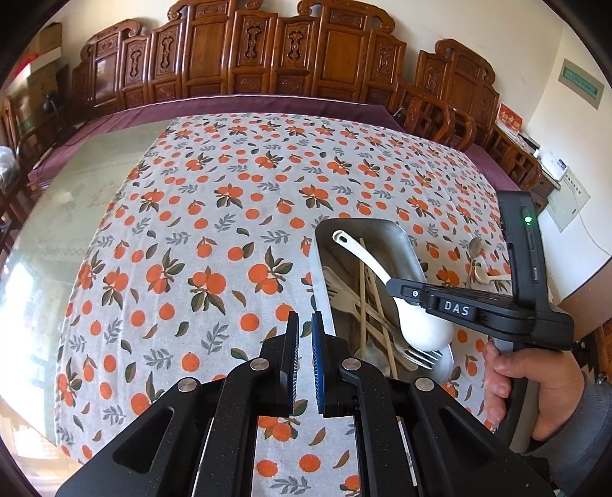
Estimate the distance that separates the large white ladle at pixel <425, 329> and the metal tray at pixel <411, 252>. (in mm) Just about 105 mm.
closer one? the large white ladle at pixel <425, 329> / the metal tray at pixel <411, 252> That would be the large white ladle.
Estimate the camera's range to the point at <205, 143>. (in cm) It's roughly 44.0 cm from the lens.
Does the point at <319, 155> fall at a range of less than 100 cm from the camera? yes
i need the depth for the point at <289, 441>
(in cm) Somewhere near 18.0 cm.
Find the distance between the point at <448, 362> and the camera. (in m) I'd estimate 0.195 m.
